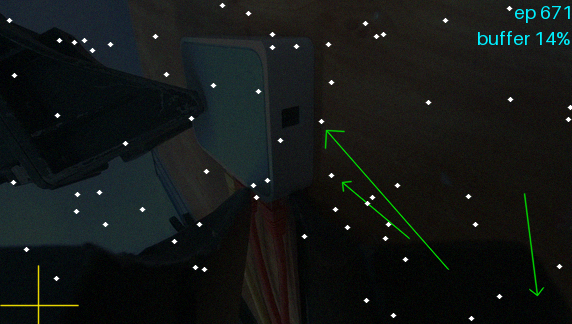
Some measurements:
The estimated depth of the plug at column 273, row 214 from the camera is 0.15 m.
